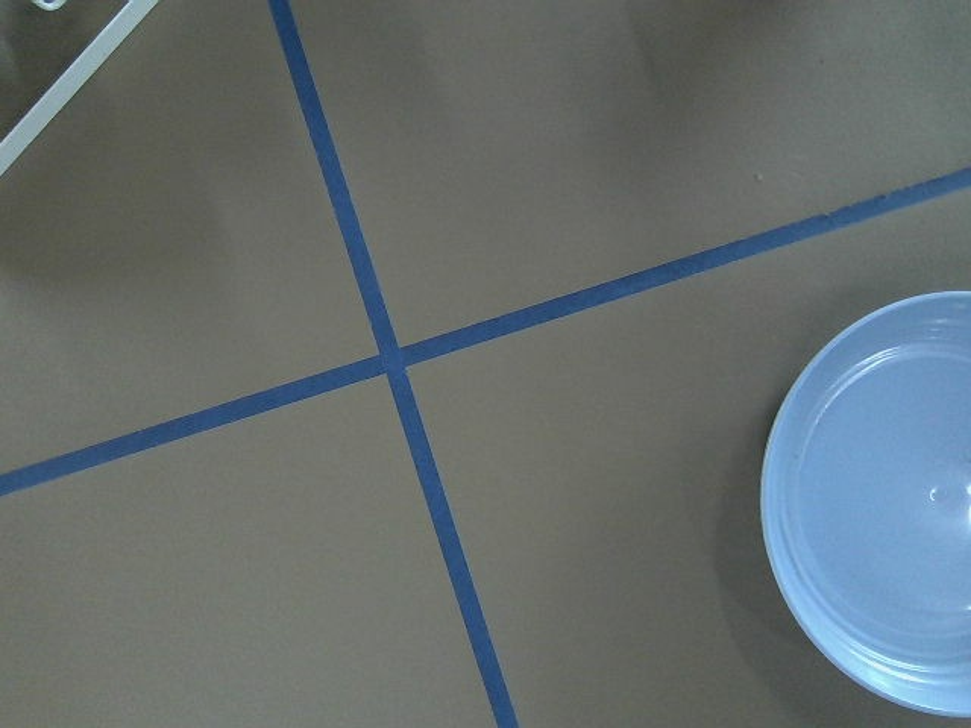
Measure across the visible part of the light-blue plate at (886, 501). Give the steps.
True span ~ 18.4 cm
Opposite edges: (865, 316), (865, 687)
Span in the image = 687 - 316 = 371 px
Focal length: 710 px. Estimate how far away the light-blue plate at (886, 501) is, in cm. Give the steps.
Depth = focal length * true span / span in the image = 710 * 18.4 / 371 = 35.2 cm
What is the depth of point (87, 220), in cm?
35.4
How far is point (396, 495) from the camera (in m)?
0.354
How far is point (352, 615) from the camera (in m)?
0.351
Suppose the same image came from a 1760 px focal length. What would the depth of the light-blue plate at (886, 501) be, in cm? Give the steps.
Depth = focal length * true span / span in the image = 1760 * 18.4 / 371 = 87.3 cm
